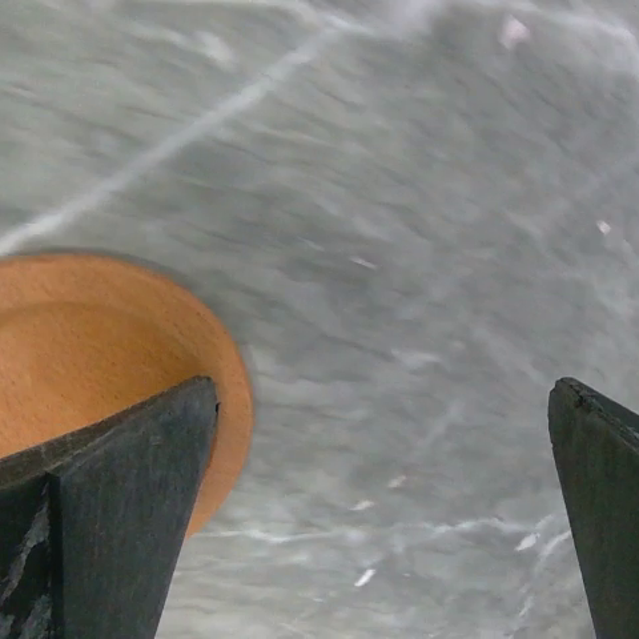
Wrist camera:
Q1. I need to line up with the smooth wooden coaster at x=40, y=340. How far sideways?
A1. 7.9 cm to the left.

Q2. What distance separates the smooth wooden coaster at x=40, y=340 from the camera?
A2. 13.4 cm.

